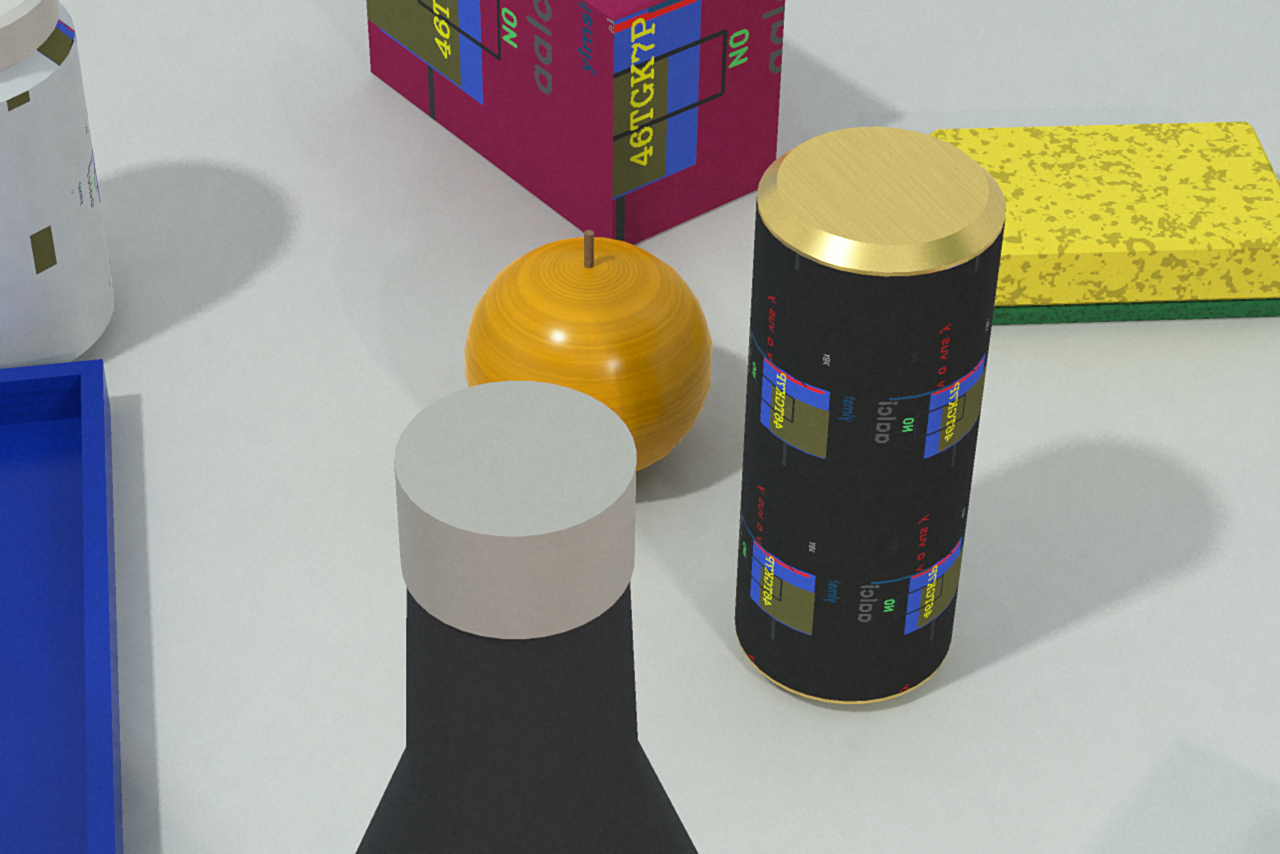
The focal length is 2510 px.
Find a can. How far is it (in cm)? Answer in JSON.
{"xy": [863, 408], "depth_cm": 53.7}
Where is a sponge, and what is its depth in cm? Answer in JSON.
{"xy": [1132, 221], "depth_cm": 71.0}
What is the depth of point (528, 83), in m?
0.740
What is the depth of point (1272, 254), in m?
0.706
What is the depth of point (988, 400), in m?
0.690
